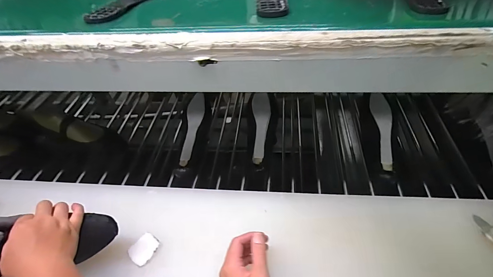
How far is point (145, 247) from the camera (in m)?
0.49
